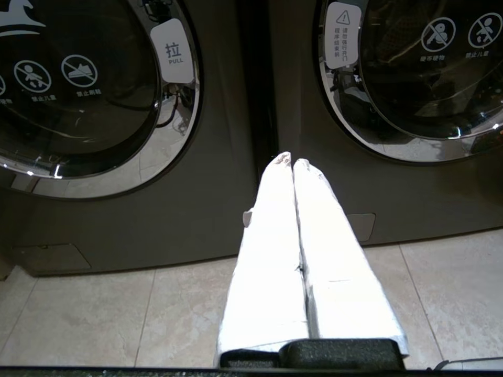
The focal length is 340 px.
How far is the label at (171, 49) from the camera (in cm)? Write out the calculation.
True size ~ 9.4 cm
Endpoints: (164, 22), (181, 82)
Size in the image = sqrt((181 - 164)**2 + (82 - 22)**2) = 62 px
Distance = focal length * true size / size in the image = 340 * 9.4 / 62 = 51.5 cm
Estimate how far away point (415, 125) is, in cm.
65.0
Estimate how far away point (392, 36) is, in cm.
53.8
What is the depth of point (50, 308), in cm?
89.4
